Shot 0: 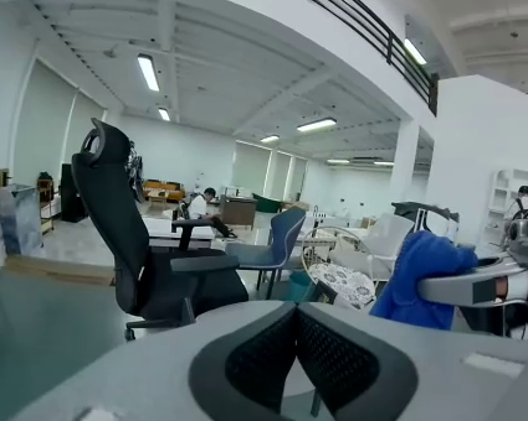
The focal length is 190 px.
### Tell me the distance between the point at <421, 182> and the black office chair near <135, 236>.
I'd say 640 centimetres.

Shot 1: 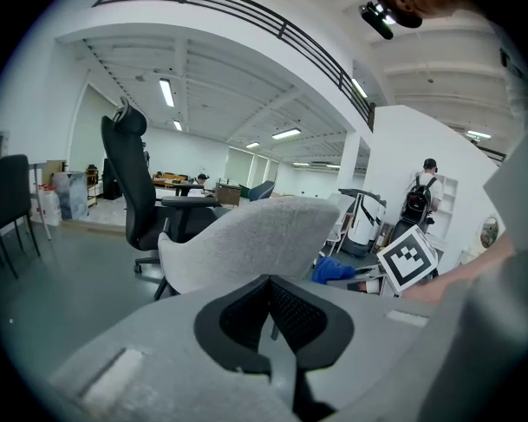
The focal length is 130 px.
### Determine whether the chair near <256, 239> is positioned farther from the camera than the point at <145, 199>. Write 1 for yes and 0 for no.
0

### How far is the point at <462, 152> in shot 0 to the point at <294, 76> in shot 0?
roughly 309 centimetres

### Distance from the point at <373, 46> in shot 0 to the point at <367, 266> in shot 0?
approx 280 centimetres

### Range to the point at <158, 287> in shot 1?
Depth: 58 centimetres.

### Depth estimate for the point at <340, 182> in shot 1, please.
Depth: 244 centimetres.

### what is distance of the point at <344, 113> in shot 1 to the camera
Maybe 183 centimetres.

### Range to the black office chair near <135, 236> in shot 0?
The depth is 78 centimetres.

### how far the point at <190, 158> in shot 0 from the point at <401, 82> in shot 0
About 533 centimetres.

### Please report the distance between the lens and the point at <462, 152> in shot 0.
Its depth is about 207 centimetres.

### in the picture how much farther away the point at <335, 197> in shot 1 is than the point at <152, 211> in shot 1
Just about 80 centimetres.

